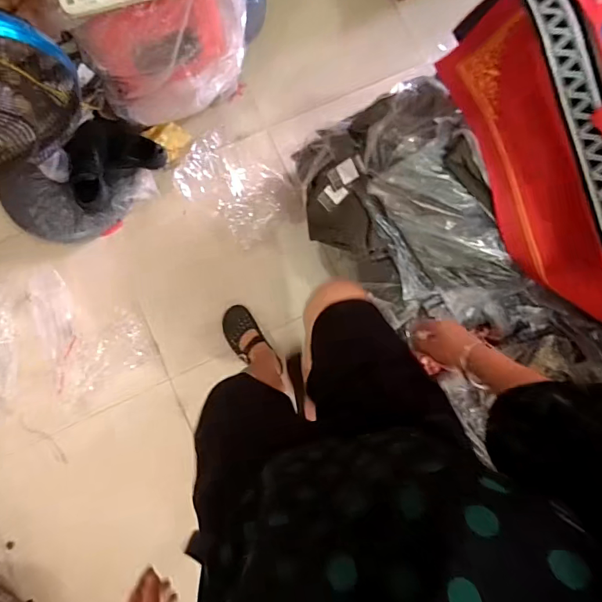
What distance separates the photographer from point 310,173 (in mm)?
1098

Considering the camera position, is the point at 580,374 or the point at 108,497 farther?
the point at 108,497

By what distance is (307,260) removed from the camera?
4.500 feet

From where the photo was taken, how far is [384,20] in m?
1.414

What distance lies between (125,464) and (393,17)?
65.17 inches

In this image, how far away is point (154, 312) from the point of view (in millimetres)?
1294

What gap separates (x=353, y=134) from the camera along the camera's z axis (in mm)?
987

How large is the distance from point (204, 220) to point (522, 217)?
83.8cm

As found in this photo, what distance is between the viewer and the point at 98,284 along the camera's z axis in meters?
1.238

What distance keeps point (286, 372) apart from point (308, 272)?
32.0 cm

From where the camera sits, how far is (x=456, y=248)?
0.966 metres

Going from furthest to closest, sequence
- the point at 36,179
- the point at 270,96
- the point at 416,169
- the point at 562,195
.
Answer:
the point at 270,96
the point at 36,179
the point at 416,169
the point at 562,195

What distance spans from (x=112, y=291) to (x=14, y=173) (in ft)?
1.485

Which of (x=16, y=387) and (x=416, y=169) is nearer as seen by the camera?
(x=416, y=169)

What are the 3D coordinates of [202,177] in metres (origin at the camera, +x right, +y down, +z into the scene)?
(-0.314, -0.392, 1.266)

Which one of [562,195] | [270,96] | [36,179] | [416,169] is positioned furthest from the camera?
[270,96]

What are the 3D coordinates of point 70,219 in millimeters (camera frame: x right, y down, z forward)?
(-699, -249, 1189)

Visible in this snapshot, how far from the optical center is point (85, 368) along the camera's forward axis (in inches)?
48.76

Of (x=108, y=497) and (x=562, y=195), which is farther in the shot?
(x=108, y=497)

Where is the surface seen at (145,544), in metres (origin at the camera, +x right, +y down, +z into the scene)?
(-0.438, 0.644, 1.255)

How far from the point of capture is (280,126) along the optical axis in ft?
4.522

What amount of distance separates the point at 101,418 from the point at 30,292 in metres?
0.422

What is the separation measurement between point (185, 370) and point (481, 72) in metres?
1.092
